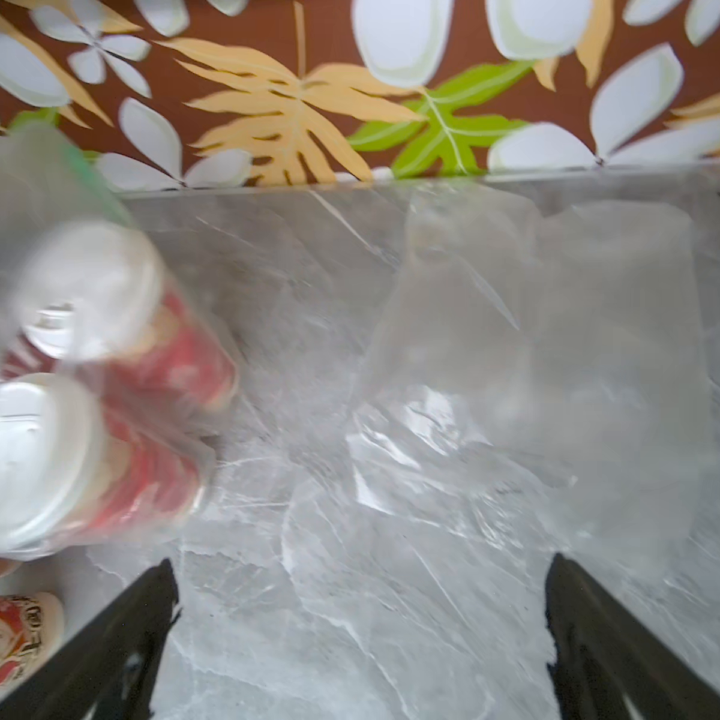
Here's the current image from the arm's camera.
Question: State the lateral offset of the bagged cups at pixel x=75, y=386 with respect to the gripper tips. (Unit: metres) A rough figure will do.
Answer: left by 0.16 metres

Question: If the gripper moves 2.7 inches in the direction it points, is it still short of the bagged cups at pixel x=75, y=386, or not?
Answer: yes

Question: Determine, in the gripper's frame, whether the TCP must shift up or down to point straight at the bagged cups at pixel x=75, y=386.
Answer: down

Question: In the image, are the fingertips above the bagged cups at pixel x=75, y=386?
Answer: no

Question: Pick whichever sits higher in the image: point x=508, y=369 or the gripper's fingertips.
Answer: point x=508, y=369

